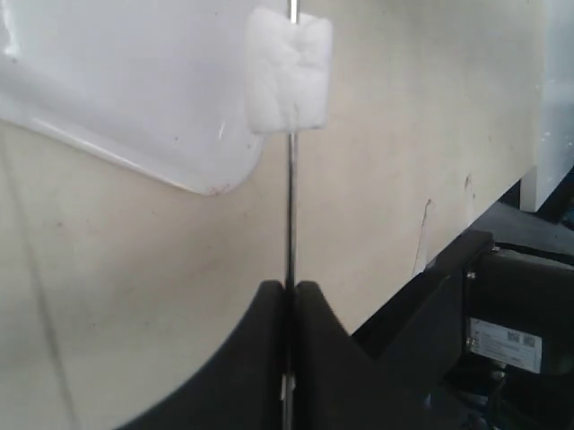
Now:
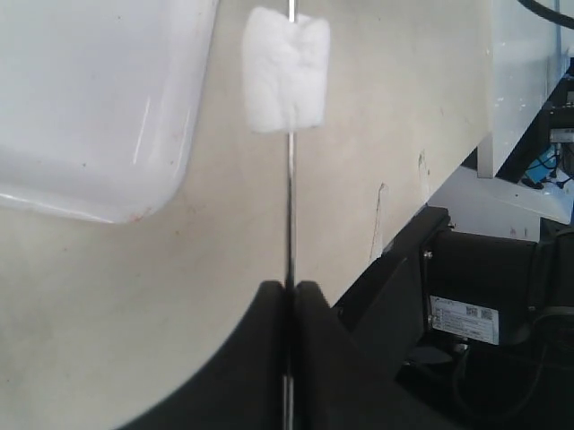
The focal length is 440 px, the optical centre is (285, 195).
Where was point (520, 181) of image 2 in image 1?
[560, 223]
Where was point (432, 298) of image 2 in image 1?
[472, 320]
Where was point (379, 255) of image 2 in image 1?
[422, 270]
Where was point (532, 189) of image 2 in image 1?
[572, 232]
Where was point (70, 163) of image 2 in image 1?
[166, 134]
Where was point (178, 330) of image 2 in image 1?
[238, 305]
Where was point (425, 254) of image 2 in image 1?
[468, 275]
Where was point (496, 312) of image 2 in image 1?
[539, 339]
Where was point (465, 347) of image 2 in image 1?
[503, 374]
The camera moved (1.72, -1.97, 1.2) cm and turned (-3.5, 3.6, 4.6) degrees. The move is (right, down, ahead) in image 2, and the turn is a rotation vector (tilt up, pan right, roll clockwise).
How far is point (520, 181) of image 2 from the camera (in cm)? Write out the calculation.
Same point in image 1: (560, 223)
Lens distortion: small
With the camera's turn undone = (560, 223) rotated by (3.5, -3.6, -4.6) degrees = (523, 175)
Disparity in y = 175 - 181 = -6 px, too small to triangulate
Estimated depth ≈ 145.5 cm
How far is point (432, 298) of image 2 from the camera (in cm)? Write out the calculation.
Same point in image 1: (472, 320)
Lens distortion: small
With the camera's turn undone = (472, 320) rotated by (3.5, -3.6, -4.6) degrees = (446, 275)
Disparity in y = 275 - 298 = -23 px
Pixels from centre = 275 - 195 = 80 px
Depth = (focal length * move down - pixels from centre * move ahead) / disparity = (440 * (-1.97) - 80 * 1.2) / (-23) = (-866.8 - 96) / (-23) = -962.8 / (-23) = 41.9 cm
